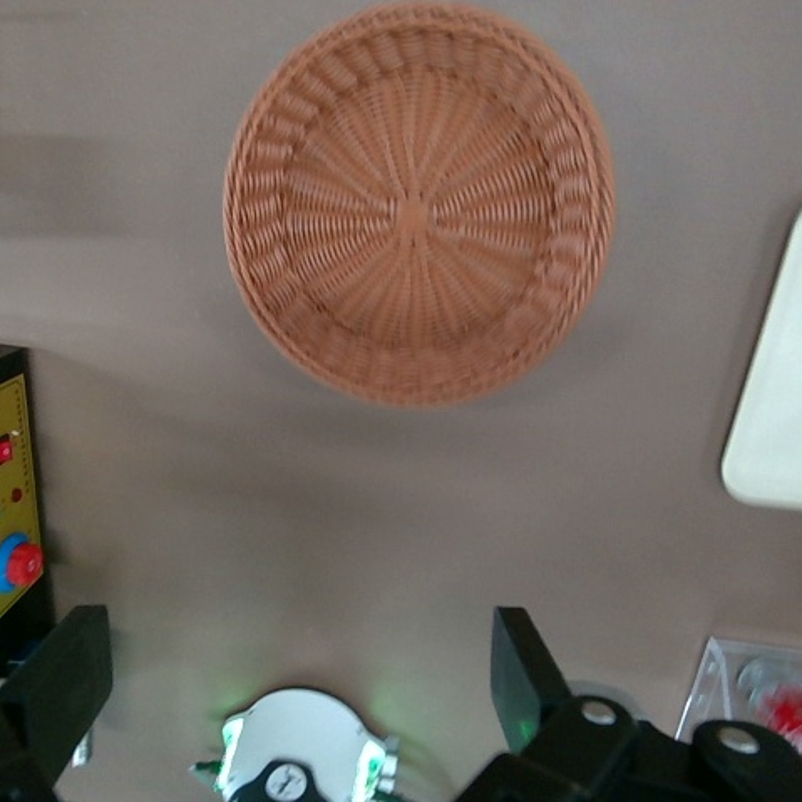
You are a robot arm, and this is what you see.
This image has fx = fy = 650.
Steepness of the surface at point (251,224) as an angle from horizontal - 57°
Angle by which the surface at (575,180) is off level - 61°
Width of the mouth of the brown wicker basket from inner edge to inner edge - 277 millimetres
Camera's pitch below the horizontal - 70°
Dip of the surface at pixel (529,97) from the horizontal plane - 60°
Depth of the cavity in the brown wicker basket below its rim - 52 millimetres
